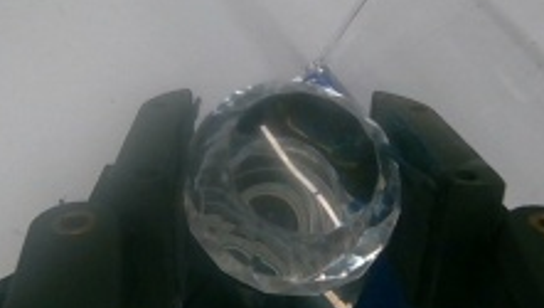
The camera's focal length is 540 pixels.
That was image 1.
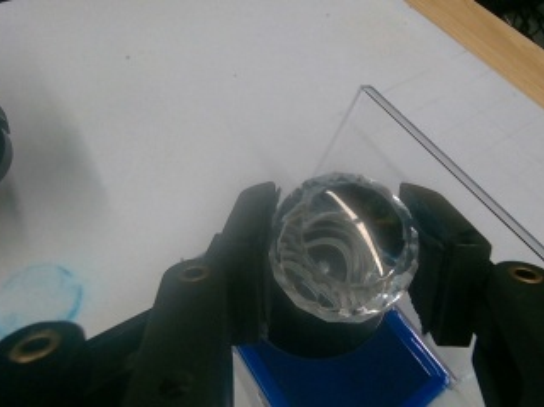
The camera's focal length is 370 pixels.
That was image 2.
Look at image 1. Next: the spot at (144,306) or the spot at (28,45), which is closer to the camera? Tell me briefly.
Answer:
The spot at (144,306) sits closer.
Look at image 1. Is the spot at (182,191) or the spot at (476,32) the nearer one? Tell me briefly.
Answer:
It's the spot at (182,191).
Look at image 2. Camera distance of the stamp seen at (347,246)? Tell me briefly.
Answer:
About 8.4 cm.
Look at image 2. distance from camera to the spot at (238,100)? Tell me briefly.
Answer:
That's 30.1 cm.
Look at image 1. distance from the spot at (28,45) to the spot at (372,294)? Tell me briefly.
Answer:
Just about 13.2 cm.
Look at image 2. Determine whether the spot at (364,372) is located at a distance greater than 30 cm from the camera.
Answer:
No.
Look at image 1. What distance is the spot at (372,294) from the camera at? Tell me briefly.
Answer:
It's about 14.0 cm away.
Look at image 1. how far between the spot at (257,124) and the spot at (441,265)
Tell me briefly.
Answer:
~3.5 cm
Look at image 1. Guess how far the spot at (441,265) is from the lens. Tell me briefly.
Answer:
Looks like 8.0 cm.
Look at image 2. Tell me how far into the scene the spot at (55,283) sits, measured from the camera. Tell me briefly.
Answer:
23.0 cm.
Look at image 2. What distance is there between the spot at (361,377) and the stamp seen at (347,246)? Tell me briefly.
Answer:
Straight line: 13.1 cm.
